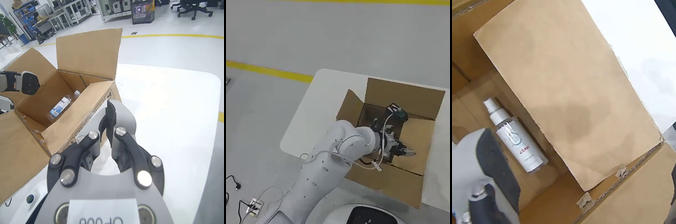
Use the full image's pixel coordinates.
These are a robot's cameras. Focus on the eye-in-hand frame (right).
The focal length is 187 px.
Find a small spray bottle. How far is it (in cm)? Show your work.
Position in the image: (517, 145)
Edges: (486, 100), (539, 168)
Size in the image = √((539 − 486)² + (168 − 100)²) = 86 px
Physical size ≈ 13.6 cm
Distance from the camera = focal length × physical size / size in the image = 187 × 13.6 / 86 = 29.6 cm
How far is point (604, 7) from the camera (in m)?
0.382
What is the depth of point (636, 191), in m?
0.207
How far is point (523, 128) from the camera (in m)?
0.301
